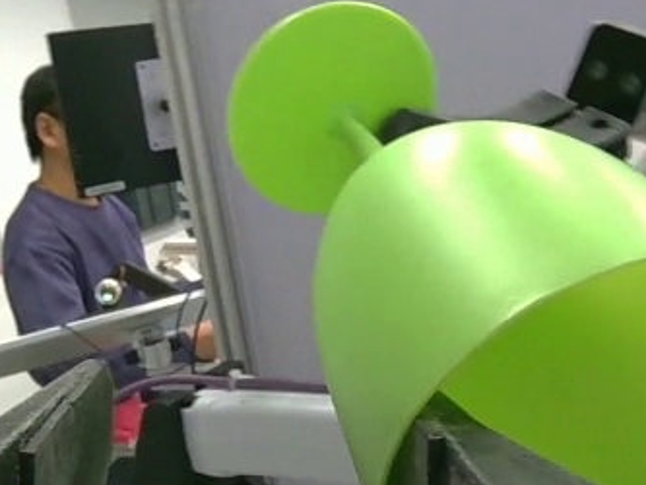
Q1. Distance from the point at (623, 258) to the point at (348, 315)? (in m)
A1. about 0.049 m

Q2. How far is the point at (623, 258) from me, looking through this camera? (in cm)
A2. about 10.7 cm

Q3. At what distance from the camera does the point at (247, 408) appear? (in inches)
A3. about 18.8 in

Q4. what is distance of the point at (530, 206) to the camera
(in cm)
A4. about 12.3 cm

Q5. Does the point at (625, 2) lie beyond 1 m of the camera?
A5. nope

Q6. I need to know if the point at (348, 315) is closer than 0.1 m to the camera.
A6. nope

